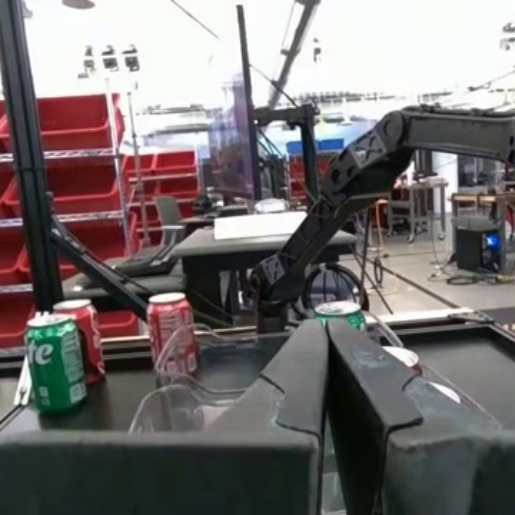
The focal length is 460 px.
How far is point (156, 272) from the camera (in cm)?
127.1
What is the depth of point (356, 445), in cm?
7.5
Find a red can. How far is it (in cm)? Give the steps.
Pixel: (77, 308)
Edge pixels: (70, 300), (104, 376)
Apparent size = sqrt((104 - 70)^2 + (376 - 300)^2) = 83 px
True size ≈ 13.7 cm
Depth = focal length * true size / apparent size = 460 * 13.7 / 83 = 75.9 cm
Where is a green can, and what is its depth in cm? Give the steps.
Pixel: (52, 334)
Edge pixels: (47, 314), (62, 410)
Apparent size = sqrt((62 - 47)^2 + (410 - 314)^2) = 97 px
True size ≈ 13.4 cm
Depth = focal length * true size / apparent size = 460 * 13.4 / 97 = 63.5 cm
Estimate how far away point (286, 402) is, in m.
0.065
